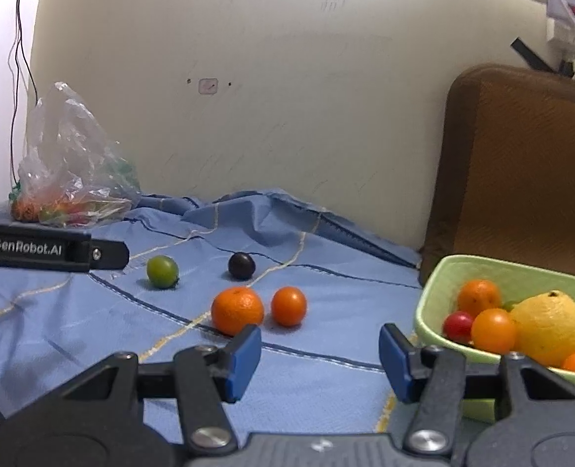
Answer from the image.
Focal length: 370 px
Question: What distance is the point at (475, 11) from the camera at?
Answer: 15 inches

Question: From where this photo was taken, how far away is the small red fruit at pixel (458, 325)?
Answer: 9 inches

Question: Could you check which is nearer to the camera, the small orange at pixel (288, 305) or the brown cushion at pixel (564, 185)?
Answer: the small orange

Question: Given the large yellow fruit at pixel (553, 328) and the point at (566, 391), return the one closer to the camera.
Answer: the point at (566, 391)

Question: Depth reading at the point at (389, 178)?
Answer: 19 inches

